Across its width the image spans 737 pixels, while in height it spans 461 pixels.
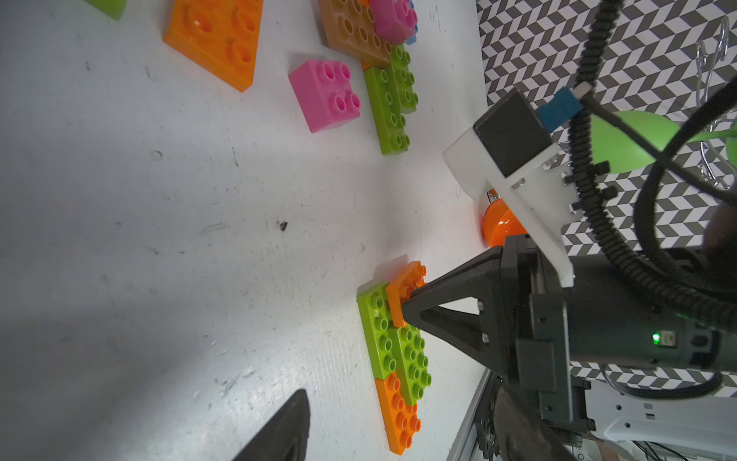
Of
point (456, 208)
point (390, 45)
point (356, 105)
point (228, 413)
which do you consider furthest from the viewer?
point (456, 208)

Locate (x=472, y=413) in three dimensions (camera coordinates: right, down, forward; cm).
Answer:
(11.3, 21.5, 36.2)

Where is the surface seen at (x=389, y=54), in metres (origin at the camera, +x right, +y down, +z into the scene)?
(-0.001, -0.150, 0.213)

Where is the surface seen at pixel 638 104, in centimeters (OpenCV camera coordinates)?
(50.2, -27.7, 52.5)

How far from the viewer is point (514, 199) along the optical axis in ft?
0.426

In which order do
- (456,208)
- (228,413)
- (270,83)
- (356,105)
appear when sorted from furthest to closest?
(456,208) > (356,105) > (270,83) > (228,413)

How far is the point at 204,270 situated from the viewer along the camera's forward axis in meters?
0.112

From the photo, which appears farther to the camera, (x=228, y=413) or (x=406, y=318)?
(x=406, y=318)

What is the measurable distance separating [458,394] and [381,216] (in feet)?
0.818

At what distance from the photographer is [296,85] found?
0.506 feet

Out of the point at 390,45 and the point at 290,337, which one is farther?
the point at 390,45

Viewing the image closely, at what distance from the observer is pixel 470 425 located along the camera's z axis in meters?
0.348

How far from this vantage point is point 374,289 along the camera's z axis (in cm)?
19.8

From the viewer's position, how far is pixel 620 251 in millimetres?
125

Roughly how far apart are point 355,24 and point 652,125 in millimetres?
396

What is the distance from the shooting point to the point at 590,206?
0.129 m

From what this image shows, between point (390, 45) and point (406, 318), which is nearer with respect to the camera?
point (406, 318)

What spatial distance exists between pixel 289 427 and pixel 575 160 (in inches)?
6.30

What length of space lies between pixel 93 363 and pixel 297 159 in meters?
0.118

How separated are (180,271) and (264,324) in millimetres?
45

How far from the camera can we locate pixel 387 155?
9.30 inches

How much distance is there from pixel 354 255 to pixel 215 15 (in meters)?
0.137

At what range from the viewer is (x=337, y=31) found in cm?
16.7
